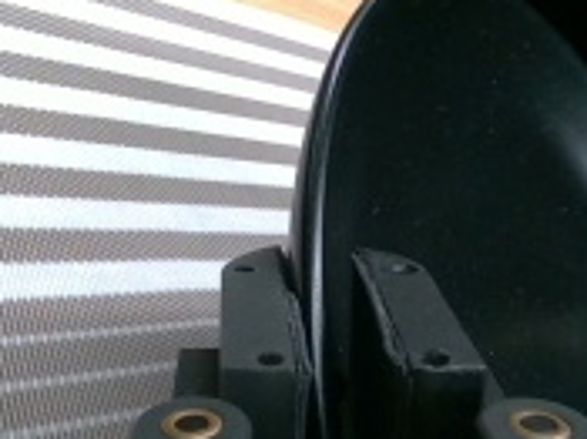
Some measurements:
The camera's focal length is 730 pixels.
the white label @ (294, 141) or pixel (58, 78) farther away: No white label in view
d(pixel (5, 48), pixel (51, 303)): 94mm
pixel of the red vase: No red vase visible
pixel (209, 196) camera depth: 274mm
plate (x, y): (481, 189)
